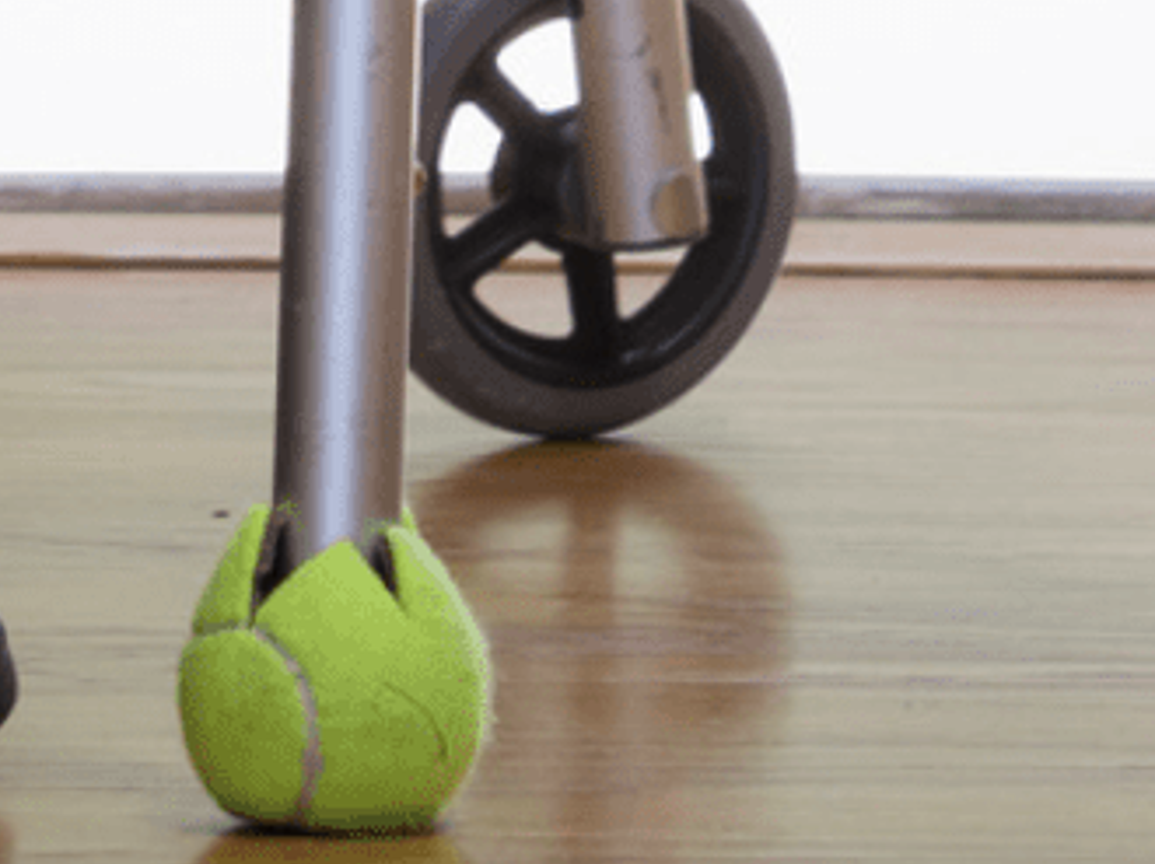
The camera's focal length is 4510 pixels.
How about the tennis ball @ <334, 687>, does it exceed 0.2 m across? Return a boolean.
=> false
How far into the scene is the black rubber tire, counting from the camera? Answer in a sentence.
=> It's 1.30 m away.
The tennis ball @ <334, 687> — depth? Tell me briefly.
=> About 0.89 m from the camera.
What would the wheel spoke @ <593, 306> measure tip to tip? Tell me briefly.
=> Looks like 0.03 m.
